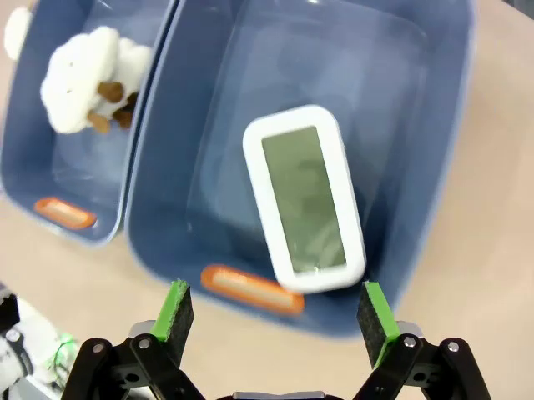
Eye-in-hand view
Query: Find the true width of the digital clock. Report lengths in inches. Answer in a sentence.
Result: The digital clock is roughly 2.8 inches across.
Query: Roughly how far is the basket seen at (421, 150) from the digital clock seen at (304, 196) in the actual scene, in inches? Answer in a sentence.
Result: The 3D distance between the basket and the digital clock comes to 3.8 inches.
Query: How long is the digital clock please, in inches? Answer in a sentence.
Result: The length of the digital clock is about 5.4 inches.
